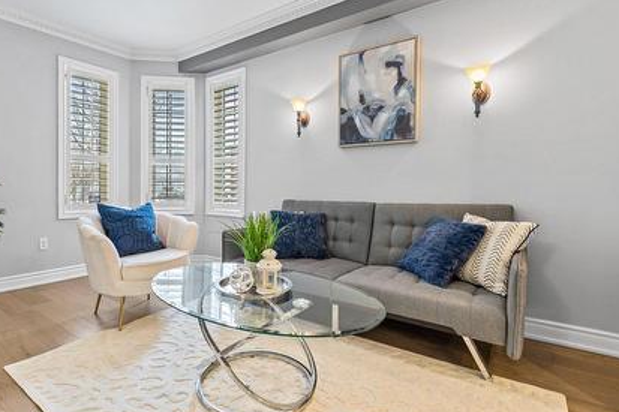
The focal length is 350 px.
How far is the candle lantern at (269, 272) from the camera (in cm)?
188.7
